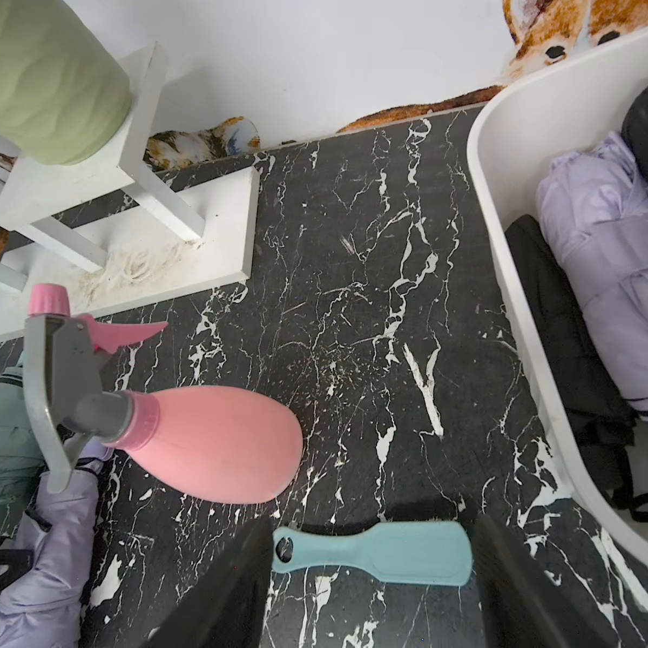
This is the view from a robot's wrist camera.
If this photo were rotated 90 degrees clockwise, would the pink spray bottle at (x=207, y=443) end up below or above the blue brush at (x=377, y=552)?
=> above
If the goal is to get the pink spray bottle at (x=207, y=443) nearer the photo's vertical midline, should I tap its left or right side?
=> left
